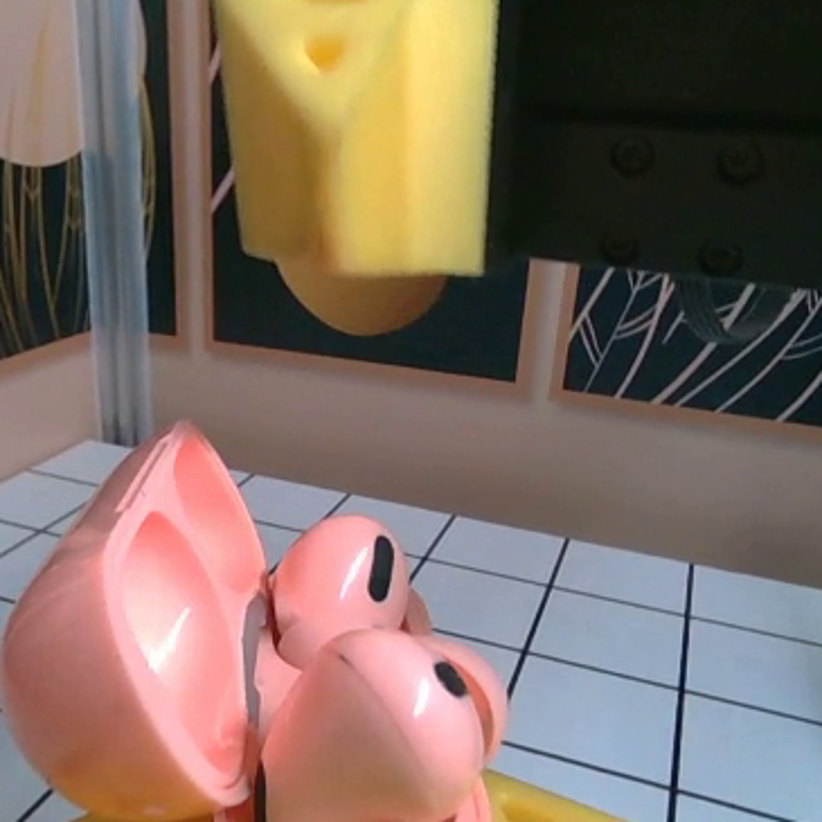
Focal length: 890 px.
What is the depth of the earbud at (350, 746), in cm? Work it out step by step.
True size ≈ 1.5 cm
Edge pixels: (275, 714), (466, 796)
Size in pixels = √((466 - 275)² + (796 - 714)²) = 208 px
Depth = focal length · true size / size in pixels = 890 · 1.5 / 208 = 6.4 cm
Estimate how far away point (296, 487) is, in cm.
84.0
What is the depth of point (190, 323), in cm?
91.3
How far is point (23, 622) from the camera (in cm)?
6.3
